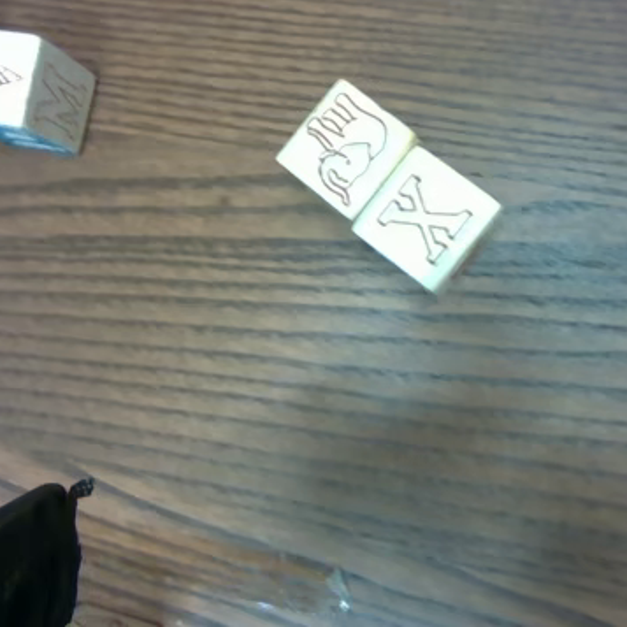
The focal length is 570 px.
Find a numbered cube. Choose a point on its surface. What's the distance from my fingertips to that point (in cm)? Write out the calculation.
Where the fingertips would meet: pixel (374, 517), depth ≈ 9.5 cm
Numbered cube: pixel (425, 220), depth ≈ 15.5 cm
Ahead = object depth - fingertip depth = 15.5 - 9.5 = 6.0 cm
Right of the fingertips ≈ 1.4 cm
Down from the fingertips ≈ -5.9 cm
Total distance = √(ahead² + right² + down²) = √(6.0² + 1.4² + (-5.9)²) = 8.5 cm
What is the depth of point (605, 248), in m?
0.176
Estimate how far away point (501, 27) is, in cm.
18.6
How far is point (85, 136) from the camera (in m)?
0.209
